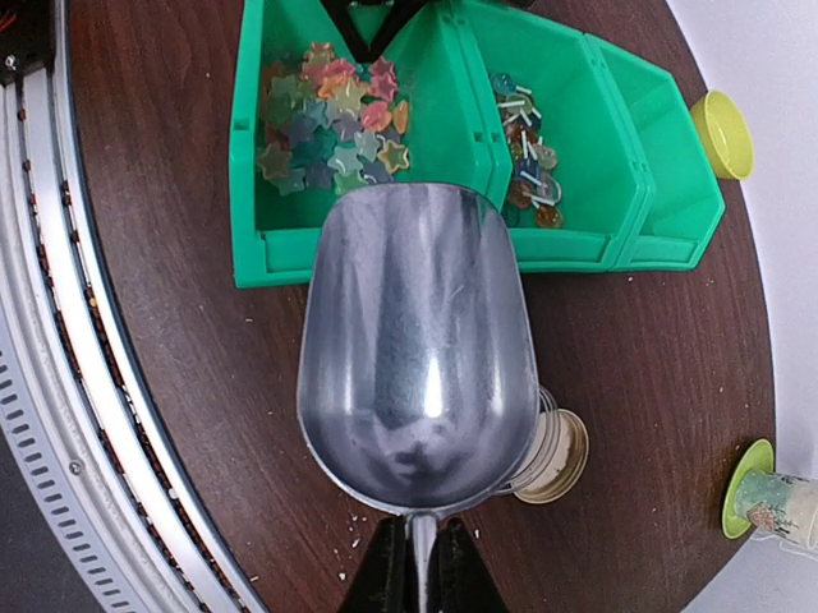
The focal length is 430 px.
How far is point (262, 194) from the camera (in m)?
0.24
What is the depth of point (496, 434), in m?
0.09
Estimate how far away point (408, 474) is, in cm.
8.7
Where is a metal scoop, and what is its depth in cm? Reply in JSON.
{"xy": [418, 370], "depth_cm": 9.5}
